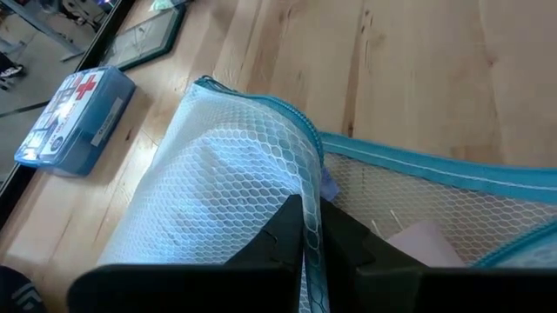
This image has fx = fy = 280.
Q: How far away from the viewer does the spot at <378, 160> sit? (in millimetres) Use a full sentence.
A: From the viewpoint of this photo, the spot at <378, 160> is 200 millimetres away.
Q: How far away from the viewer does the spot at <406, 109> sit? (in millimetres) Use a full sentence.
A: From the viewpoint of this photo, the spot at <406, 109> is 209 millimetres away.
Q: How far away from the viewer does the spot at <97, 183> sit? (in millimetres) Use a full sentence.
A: From the viewpoint of this photo, the spot at <97, 183> is 346 millimetres away.
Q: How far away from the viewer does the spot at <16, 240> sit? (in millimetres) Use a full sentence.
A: From the viewpoint of this photo, the spot at <16, 240> is 370 millimetres away.
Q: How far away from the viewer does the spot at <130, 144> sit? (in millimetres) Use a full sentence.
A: From the viewpoint of this photo, the spot at <130, 144> is 352 millimetres away.
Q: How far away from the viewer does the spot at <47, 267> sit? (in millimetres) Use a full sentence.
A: From the viewpoint of this photo, the spot at <47, 267> is 314 millimetres away.
